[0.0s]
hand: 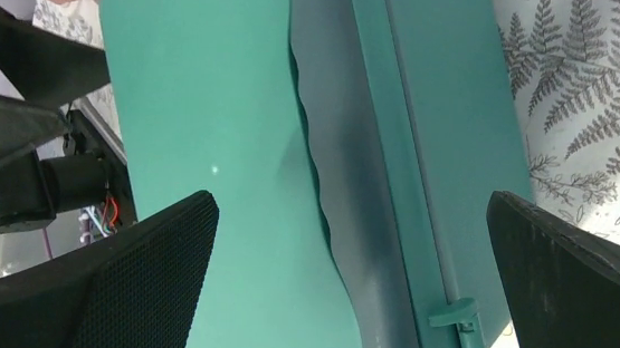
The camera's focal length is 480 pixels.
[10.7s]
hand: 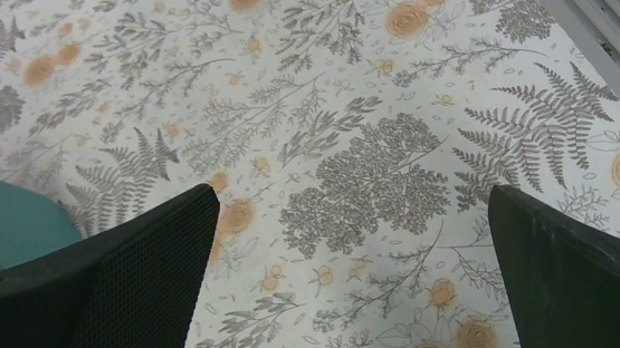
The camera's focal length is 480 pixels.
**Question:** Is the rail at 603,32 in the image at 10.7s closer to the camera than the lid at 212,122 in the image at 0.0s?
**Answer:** no

